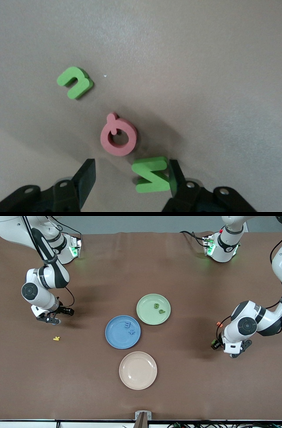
Input: Compute the norm of the vector from the spot at (190, 187) to the green n-shaped foam letter @ (83, 84). Round it.
Output: Best guess: 0.11 m.
Input: Say the depth of the green n-shaped foam letter @ (83, 84). Round it.
Output: Approximately 0.15 m.
Input: I'd like the distance from the camera to the spot at (215, 98). Round it.
Output: Somewhere near 0.14 m.
Input: i need the depth for the spot at (190, 187)
Round it.
Output: Somewhere near 0.11 m.
Input: Tell me the distance from the viewpoint to the spot at (92, 92). Round it.
Output: The spot at (92, 92) sits about 0.15 m away.
Input: From where this photo was taken, how far away is the spot at (29, 41)? Round it.
Output: Depth: 0.15 m.
